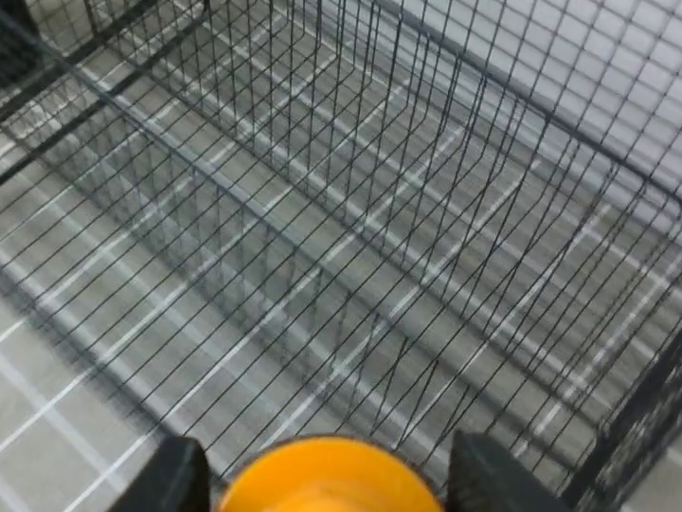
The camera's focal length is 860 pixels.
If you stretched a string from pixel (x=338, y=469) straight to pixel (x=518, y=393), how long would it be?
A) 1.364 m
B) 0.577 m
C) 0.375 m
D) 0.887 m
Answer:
C
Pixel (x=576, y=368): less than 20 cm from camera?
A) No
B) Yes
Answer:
A
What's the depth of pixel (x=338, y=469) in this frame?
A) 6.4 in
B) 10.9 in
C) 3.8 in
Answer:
C
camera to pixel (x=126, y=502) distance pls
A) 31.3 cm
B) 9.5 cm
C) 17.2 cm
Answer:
B
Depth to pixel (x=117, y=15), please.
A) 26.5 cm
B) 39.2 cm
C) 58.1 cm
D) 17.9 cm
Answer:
C
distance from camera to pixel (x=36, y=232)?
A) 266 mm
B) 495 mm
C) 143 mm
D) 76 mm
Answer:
B
